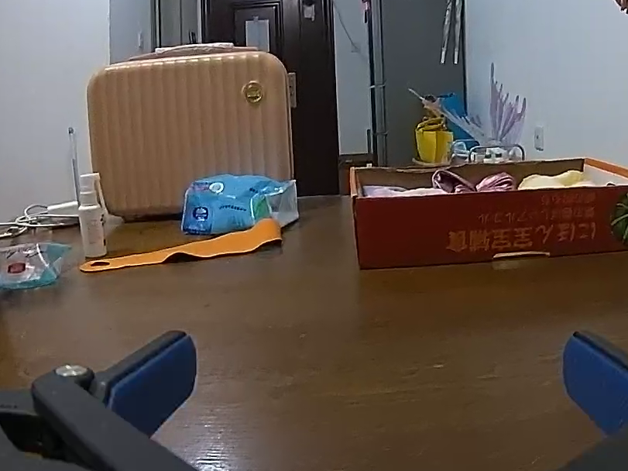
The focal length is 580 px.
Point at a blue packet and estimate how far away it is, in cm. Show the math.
Position in the image: (229, 204)
Endpoints: (182, 205), (296, 205)
Apparent size = 296 - 182 = 114 px
Real size ≈ 15.1 cm
Distance from the camera = focal length × real size / apparent size = 580 × 15.1 / 114 = 76.8 cm
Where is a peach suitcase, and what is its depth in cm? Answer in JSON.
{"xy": [190, 134], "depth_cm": 79.8}
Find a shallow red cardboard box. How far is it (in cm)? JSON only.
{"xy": [508, 223], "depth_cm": 55.0}
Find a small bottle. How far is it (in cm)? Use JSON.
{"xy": [91, 215], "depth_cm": 60.9}
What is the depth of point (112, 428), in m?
0.073
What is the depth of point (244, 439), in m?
0.269
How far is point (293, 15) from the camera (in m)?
4.959
